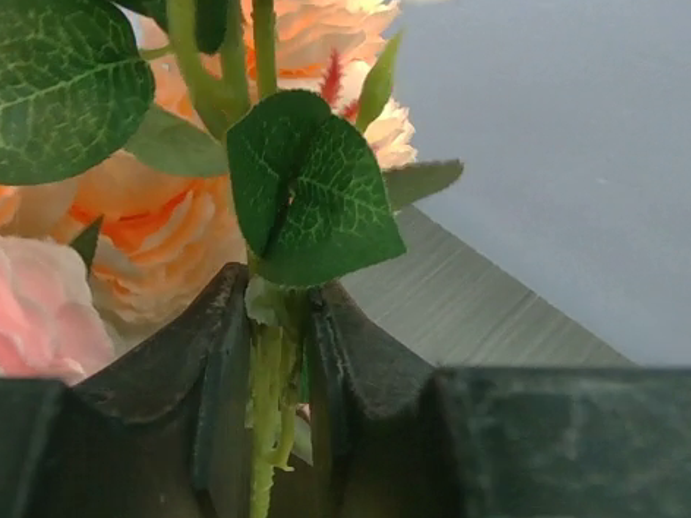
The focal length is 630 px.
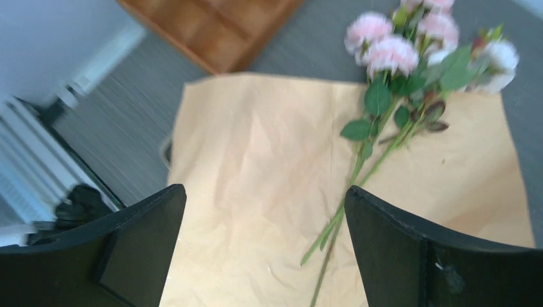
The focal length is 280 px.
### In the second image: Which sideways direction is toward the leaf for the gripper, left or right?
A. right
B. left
A. right

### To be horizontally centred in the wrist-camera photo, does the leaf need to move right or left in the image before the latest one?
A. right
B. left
A. right

